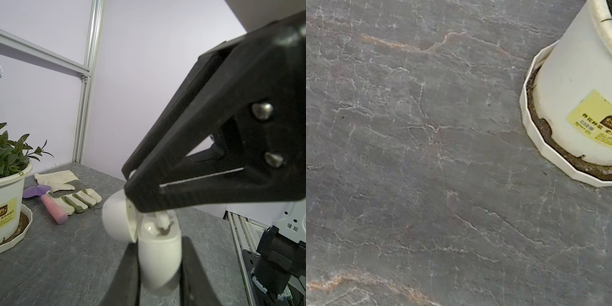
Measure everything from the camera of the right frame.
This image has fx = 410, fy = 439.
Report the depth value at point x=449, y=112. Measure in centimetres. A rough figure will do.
Around 46 centimetres
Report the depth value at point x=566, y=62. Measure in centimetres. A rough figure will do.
Around 43 centimetres
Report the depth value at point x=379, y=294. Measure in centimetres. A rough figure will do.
Around 36 centimetres
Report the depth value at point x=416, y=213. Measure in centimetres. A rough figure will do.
Around 40 centimetres
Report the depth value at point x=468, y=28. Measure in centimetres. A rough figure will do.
Around 52 centimetres
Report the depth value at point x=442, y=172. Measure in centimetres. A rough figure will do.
Around 43 centimetres
